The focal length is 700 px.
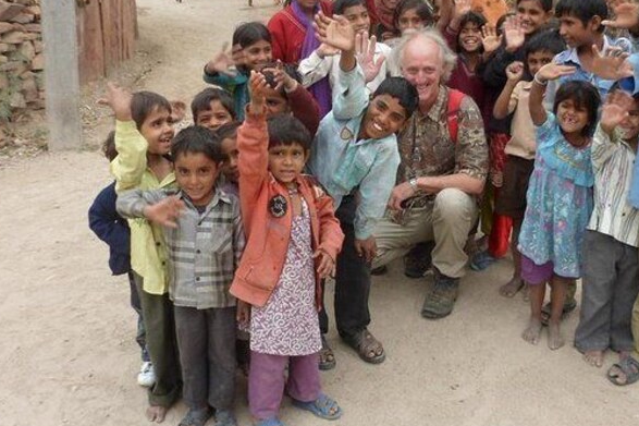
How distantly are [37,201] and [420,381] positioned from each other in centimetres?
391

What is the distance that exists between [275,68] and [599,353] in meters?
1.99

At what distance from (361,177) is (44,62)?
557 centimetres

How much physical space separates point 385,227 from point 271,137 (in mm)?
1278

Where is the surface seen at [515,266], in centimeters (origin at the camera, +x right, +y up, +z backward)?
(112, -31, -392)

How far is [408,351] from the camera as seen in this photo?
3413mm

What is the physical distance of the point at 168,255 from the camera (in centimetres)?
268

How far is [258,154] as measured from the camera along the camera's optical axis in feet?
8.10

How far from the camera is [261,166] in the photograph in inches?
98.4

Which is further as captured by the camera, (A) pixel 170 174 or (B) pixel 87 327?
(B) pixel 87 327

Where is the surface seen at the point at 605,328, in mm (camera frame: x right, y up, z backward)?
(1372, -555, -3256)

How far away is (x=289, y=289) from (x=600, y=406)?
145 centimetres

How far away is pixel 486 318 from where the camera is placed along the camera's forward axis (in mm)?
3648

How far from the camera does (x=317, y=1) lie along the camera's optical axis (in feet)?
12.1

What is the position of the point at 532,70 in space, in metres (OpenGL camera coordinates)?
(1.09, 0.73, -3.46)

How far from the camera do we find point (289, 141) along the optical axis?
2.59m

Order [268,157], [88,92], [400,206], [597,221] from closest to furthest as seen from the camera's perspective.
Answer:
1. [268,157]
2. [597,221]
3. [400,206]
4. [88,92]

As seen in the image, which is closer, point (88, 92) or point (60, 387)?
point (60, 387)

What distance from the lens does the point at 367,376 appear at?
323 cm

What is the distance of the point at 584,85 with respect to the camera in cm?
300

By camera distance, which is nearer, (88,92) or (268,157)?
(268,157)

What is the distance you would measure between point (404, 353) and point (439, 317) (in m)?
0.37

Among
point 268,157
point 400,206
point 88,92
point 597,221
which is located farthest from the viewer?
point 88,92
